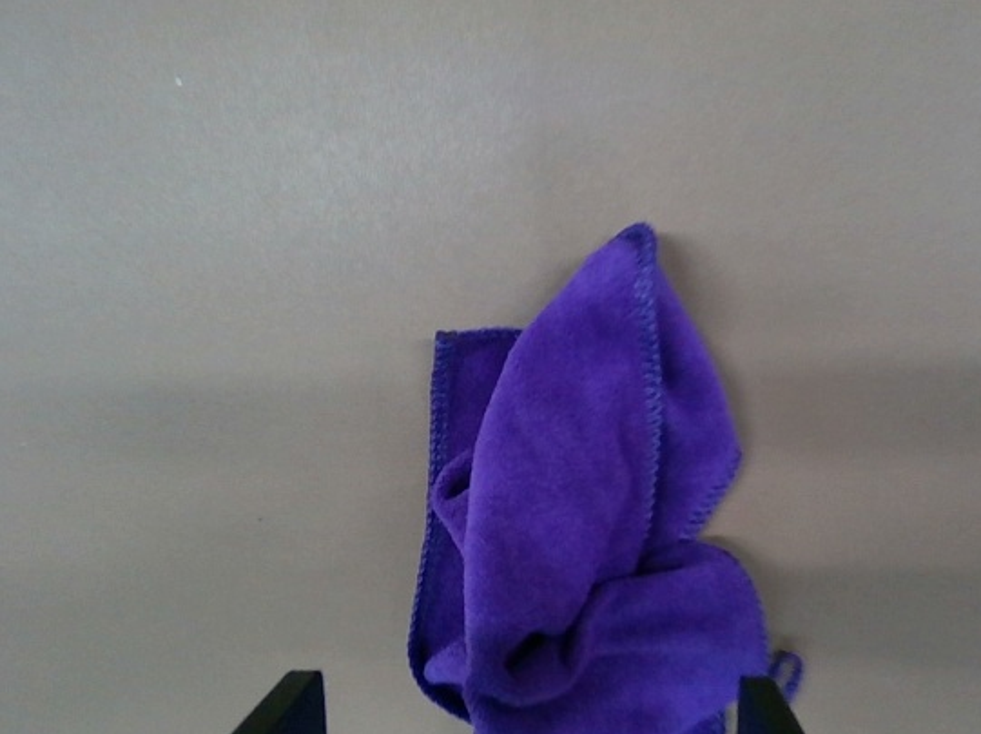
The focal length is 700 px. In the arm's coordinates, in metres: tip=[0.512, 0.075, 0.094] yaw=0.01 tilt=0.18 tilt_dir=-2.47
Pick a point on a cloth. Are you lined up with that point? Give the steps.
Cloth: at (582, 629)
Where the gripper would land: (564, 614)
Error right in the picture ≈ 0.003 m
Error up in the picture ≈ -0.011 m
Picture right, in the arm's axes = (cos(yaw), sin(yaw)) = (cos(0.01), sin(0.01)) = (1.000, 0.010)
Picture up, in the arm's axes = (-sin(yaw), cos(yaw)) = (-0.010, 1.000)
Move = error right × picture right + error up × picture up = 0.003 × (1.000, 0.010) + (-0.011) × (-0.010, 1.000) = (0.003, -0.011) m
Goal = tip + move = (0.512, 0.075) + (0.003, -0.011) = (0.515, 0.064) m
Length of the move = √(0.003² + (-0.011)²) = 0.011 m
Lined up (within 0.02 m)? 0.011 < 0.02, so yes
